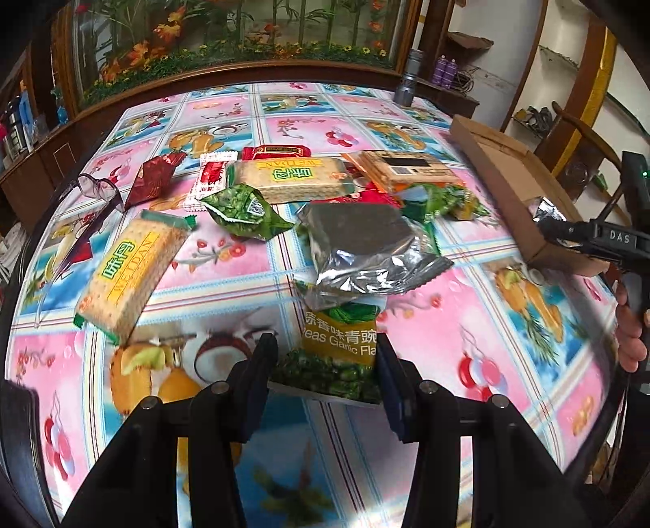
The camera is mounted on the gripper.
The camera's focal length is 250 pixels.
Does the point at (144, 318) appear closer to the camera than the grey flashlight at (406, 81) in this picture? yes
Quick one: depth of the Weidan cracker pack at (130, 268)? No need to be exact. 5 inches
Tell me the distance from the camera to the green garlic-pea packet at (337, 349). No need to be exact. 4 inches
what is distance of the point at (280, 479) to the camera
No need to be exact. 3 inches
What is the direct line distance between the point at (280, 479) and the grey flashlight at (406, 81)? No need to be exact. 26 inches
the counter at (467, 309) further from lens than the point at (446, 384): yes
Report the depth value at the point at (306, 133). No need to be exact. 11 inches
